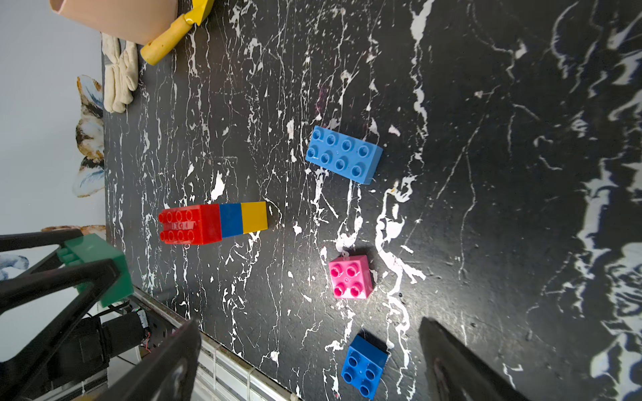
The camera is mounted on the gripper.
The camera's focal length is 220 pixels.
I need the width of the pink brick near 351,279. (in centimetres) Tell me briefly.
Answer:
Just about 3.5 centimeters.
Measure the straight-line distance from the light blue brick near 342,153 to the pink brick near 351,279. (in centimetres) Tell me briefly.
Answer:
Best guess: 10.3 centimeters.
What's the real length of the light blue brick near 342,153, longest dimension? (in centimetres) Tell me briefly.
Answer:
That's around 6.6 centimeters.
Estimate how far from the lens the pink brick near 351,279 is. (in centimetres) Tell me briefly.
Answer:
19.7 centimeters or so.
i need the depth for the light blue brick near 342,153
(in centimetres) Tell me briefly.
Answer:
Somewhere near 19.7 centimeters.
